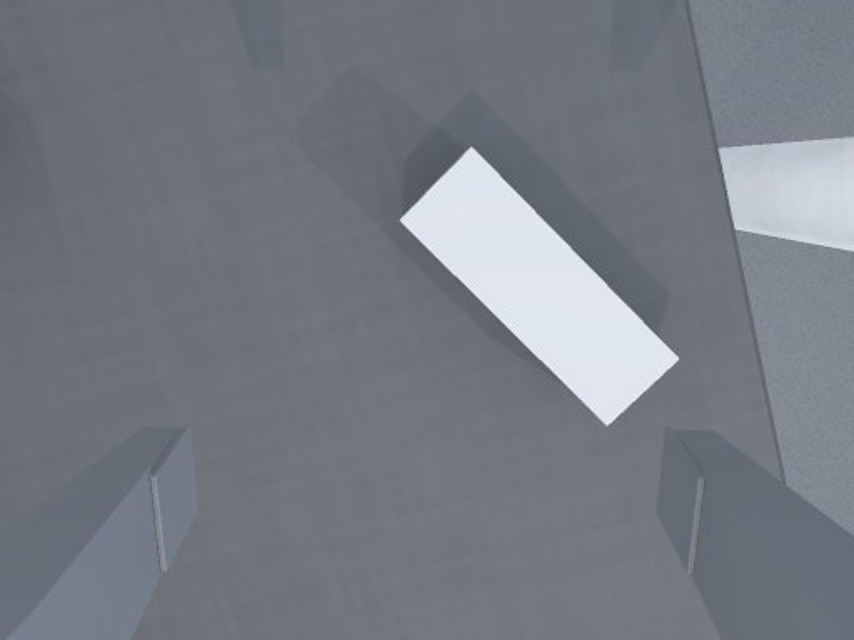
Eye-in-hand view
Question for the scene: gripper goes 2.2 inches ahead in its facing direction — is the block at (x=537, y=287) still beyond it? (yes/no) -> yes
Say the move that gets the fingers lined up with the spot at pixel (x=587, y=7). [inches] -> right: 2, up: 3
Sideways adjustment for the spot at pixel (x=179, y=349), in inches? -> left: 3
